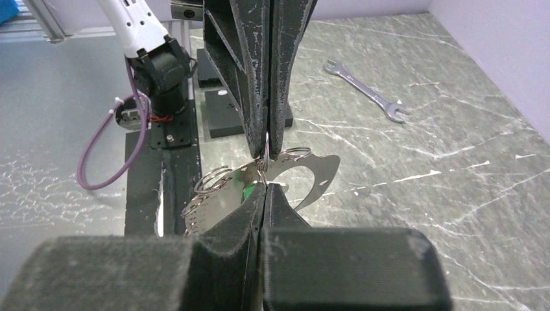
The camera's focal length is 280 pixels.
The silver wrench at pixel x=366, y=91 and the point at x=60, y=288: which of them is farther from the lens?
the silver wrench at pixel x=366, y=91
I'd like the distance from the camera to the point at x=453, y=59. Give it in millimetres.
713 millimetres
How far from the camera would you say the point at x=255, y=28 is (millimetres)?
116 millimetres
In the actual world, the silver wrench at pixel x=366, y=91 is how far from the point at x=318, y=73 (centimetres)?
11.6 centimetres
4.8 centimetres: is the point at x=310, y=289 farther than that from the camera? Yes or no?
no
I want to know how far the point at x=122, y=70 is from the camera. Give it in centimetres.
60.5 centimetres
